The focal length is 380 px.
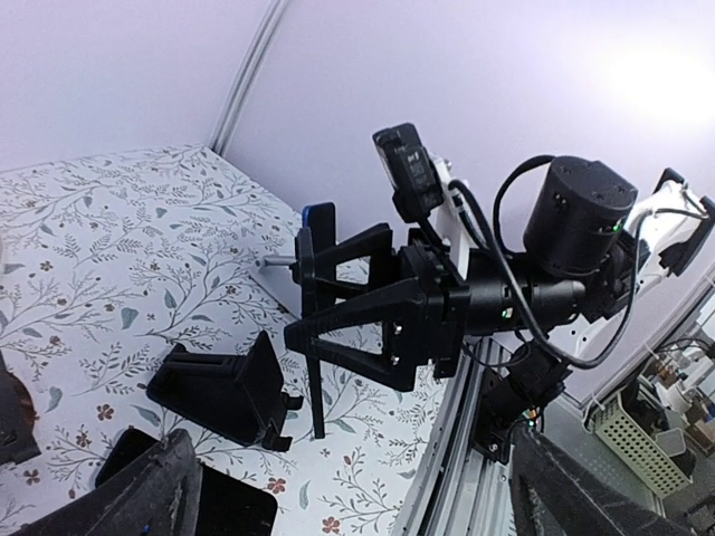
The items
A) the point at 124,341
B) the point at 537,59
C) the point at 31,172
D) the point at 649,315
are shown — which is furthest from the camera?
the point at 649,315

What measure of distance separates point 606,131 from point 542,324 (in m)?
0.499

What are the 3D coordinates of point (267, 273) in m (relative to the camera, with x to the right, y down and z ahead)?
(-0.127, 0.016, 0.550)

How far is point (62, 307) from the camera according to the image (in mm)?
320

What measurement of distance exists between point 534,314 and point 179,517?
23.1 centimetres

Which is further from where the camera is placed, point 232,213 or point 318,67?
point 318,67

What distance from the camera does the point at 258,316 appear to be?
1.553 ft

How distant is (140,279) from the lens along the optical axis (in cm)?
41.4

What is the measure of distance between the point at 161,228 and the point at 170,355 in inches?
9.92

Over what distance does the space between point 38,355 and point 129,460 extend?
13.8cm

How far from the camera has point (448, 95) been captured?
24.70 inches

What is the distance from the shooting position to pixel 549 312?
0.767 feet

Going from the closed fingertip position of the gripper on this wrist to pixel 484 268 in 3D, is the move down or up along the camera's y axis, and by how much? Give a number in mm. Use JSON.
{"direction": "up", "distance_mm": 48}

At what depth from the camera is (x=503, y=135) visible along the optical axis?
2.002 ft

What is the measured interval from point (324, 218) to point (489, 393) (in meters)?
0.362

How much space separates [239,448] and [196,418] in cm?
4.9

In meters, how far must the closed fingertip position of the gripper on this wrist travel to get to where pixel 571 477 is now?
0.055

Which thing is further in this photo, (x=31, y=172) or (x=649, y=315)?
(x=649, y=315)

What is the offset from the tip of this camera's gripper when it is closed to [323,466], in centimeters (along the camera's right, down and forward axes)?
(-3.1, 15.2, 25.0)

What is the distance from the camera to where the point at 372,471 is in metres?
0.364

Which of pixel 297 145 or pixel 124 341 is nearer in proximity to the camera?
pixel 124 341

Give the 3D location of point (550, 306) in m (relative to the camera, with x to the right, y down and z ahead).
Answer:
(0.132, 0.030, 0.233)

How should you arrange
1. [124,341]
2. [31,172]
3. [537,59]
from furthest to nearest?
1. [537,59]
2. [31,172]
3. [124,341]

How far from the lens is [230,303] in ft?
1.531

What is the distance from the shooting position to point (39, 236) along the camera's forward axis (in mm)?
366

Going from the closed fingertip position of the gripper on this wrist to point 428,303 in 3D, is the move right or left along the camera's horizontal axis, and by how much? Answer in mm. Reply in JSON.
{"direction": "right", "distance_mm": 37}

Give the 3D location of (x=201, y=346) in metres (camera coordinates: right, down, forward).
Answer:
(-0.167, 0.093, 0.390)
